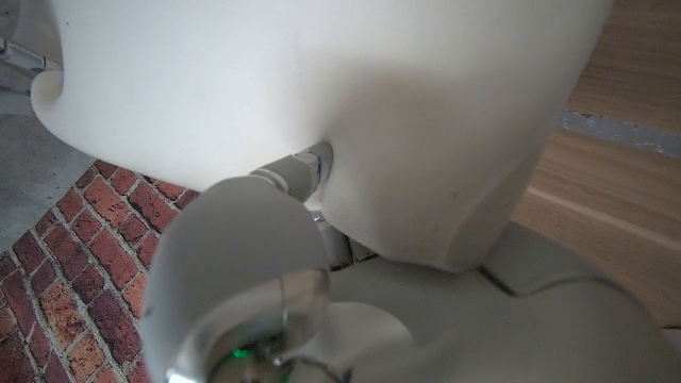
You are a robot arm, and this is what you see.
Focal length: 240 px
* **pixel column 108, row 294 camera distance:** 54 centimeters.
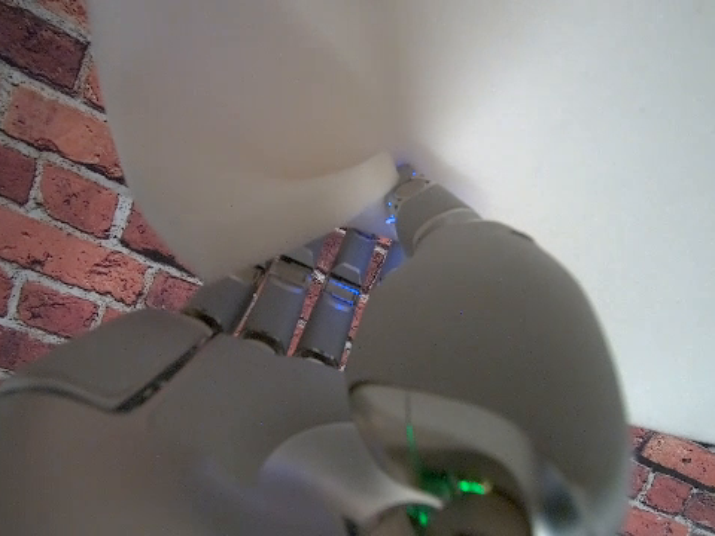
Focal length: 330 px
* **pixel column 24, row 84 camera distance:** 37 centimeters.
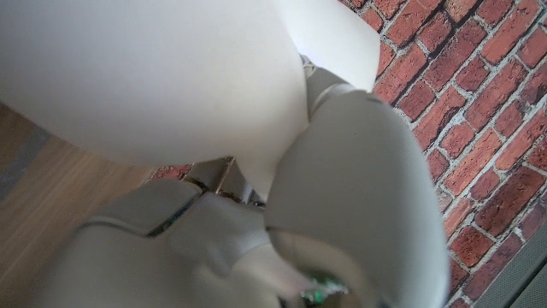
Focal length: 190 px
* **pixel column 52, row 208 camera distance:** 29 centimeters.
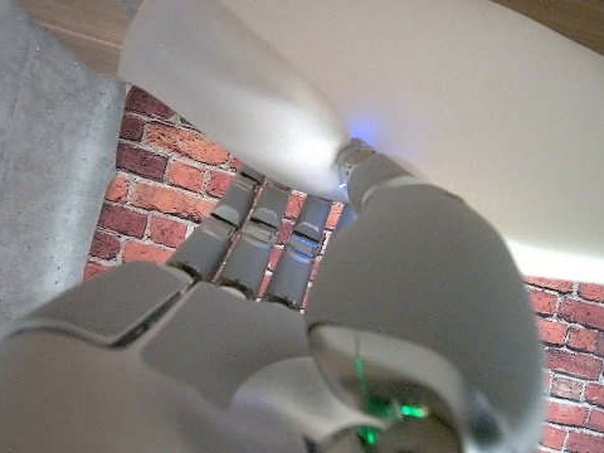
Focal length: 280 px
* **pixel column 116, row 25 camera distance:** 46 centimeters.
